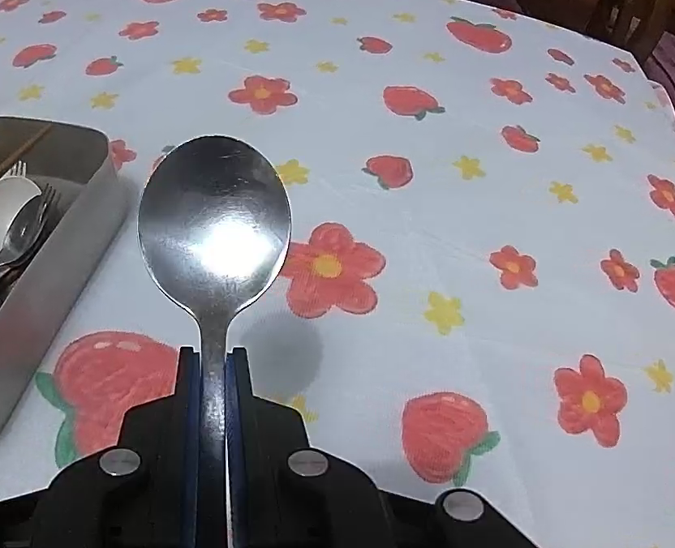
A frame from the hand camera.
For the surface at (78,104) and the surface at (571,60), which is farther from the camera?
The surface at (571,60).
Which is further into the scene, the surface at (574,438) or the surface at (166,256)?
The surface at (574,438).
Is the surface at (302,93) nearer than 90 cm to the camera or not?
Yes.
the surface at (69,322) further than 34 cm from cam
No.
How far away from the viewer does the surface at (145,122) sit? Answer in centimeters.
35.7 cm.
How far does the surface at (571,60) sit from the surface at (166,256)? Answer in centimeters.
56.8 cm.
